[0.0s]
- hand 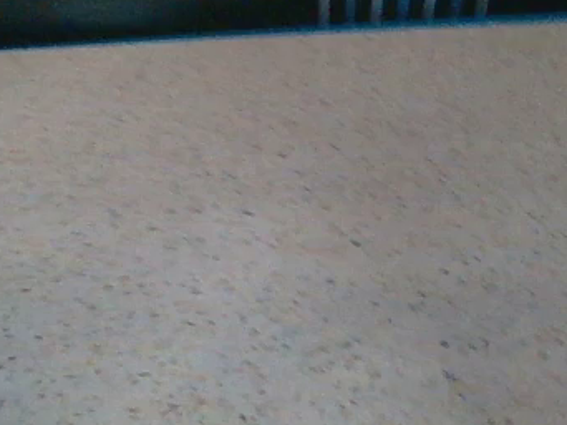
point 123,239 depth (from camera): 32.8 cm.
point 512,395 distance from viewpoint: 26.9 cm.
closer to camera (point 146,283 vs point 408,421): Point 408,421.
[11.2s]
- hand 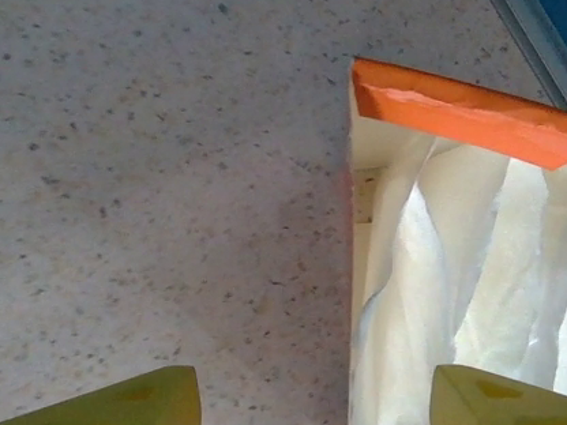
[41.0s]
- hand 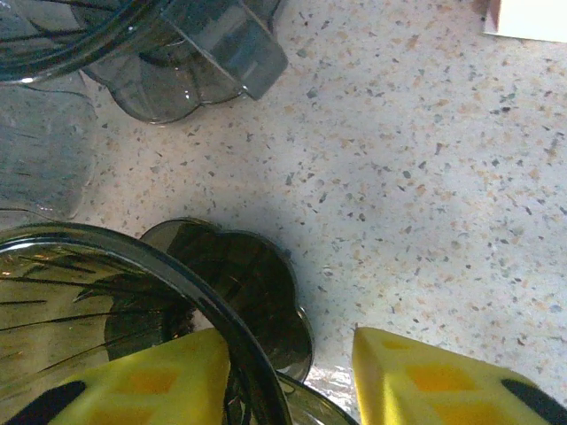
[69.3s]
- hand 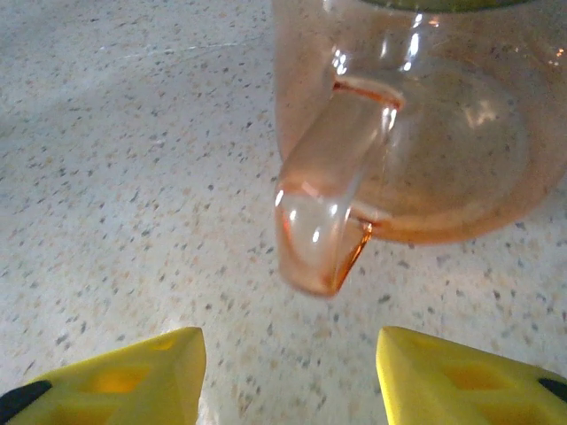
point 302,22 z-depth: 18.4 cm.
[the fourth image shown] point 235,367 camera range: 12.1 cm.
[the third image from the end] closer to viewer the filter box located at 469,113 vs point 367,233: The filter box located at 469,113.
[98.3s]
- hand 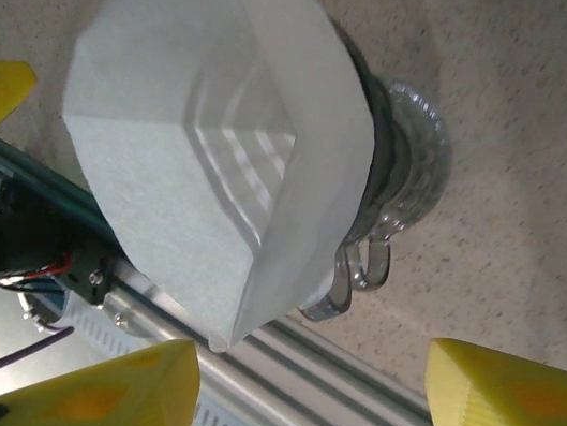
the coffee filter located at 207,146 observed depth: 10.1 cm.
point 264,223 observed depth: 10.4 cm.
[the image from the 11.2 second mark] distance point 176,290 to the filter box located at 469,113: 15.3 cm.
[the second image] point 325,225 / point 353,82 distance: 12.8 cm.
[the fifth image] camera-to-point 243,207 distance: 10.3 cm.
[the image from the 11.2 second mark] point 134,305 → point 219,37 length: 11.9 cm.
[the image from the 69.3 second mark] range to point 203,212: 15.0 cm.
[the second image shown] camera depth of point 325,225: 22.9 cm.
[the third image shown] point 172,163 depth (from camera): 15.7 cm.
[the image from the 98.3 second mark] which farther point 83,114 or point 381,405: Point 381,405.
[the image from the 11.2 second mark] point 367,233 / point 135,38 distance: 13.0 cm.
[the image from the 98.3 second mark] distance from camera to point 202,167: 10.2 cm.
